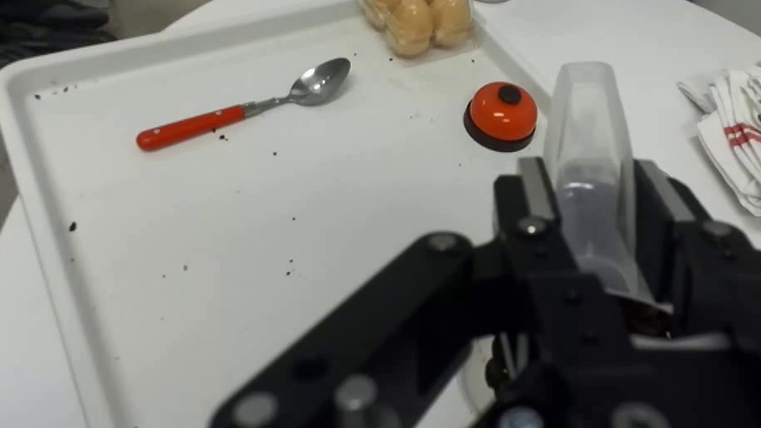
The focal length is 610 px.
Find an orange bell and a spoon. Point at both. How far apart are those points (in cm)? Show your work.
Orange bell: at (503, 110), depth ≈ 55.4 cm
Spoon: at (315, 87), depth ≈ 55.6 cm
Gap across the image ≈ 17.3 cm
Depth gap = 55.6 − 55.4 = 0.2 cm
Straight-line distance = √(gap across the image² + depth gap²) = √(17.3² + 0.2²) = 17.3 cm
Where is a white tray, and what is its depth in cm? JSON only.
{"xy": [237, 228], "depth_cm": 46.8}
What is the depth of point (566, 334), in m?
0.09
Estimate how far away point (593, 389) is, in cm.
7.7
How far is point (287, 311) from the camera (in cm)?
43.0
